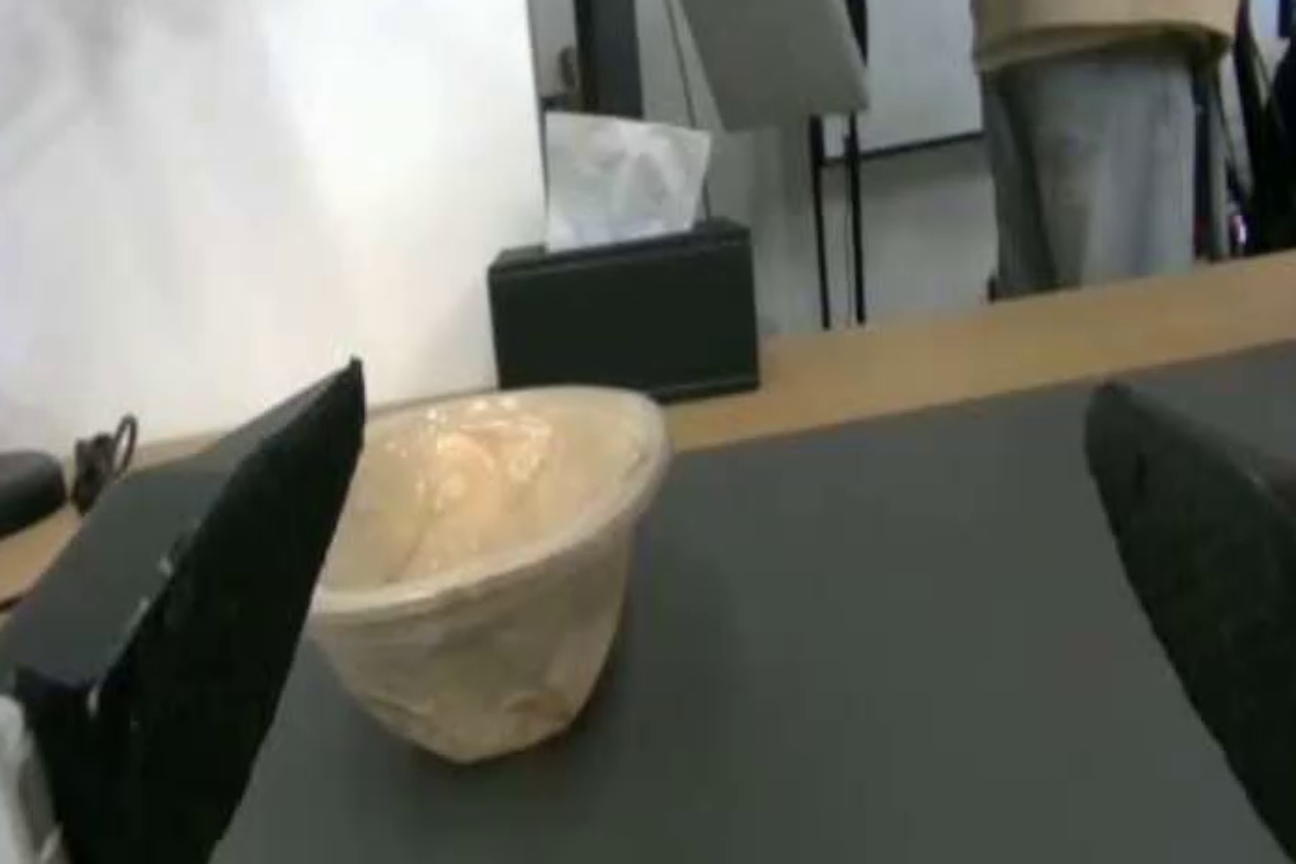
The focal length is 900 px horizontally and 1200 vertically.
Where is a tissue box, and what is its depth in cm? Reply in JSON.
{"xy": [657, 313], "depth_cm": 67.9}
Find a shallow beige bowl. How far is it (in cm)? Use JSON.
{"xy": [476, 569], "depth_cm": 25.5}
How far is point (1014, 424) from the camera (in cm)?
55.3
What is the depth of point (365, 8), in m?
0.781
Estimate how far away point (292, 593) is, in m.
0.111
